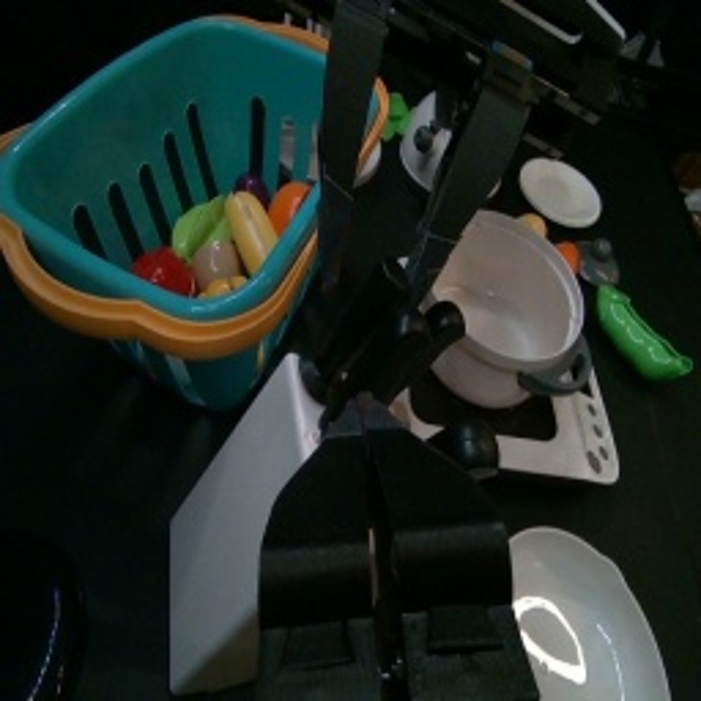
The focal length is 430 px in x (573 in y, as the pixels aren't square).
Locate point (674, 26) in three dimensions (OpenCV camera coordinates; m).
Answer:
(0.595, -0.452, 0.784)

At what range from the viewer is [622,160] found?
61.6cm

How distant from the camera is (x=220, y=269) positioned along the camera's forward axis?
1.208 feet

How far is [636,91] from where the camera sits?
30.63 inches

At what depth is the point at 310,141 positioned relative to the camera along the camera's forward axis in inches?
16.47

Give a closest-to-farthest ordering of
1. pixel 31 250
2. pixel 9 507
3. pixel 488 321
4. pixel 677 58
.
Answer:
pixel 31 250 < pixel 9 507 < pixel 488 321 < pixel 677 58

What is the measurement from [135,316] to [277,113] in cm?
26.7

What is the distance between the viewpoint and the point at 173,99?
38.7 cm

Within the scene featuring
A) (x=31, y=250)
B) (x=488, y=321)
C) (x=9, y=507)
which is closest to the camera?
(x=31, y=250)

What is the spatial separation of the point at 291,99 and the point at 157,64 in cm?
11.8

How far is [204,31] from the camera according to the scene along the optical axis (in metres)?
0.39

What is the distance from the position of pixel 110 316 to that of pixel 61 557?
13.9 cm

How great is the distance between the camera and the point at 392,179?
52.2 centimetres

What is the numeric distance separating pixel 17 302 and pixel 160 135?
0.538ft

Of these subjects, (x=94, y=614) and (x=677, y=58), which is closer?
(x=94, y=614)

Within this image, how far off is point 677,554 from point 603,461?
77 millimetres

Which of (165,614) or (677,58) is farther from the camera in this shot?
(677,58)

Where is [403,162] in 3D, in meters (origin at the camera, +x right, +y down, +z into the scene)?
(0.065, -0.178, 0.535)

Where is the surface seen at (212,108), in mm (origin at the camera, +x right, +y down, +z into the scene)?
(-138, -183, 424)

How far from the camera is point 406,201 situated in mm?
506

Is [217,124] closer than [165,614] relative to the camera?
No

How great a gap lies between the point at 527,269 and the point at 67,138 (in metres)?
0.35

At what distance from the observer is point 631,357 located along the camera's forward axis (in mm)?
401
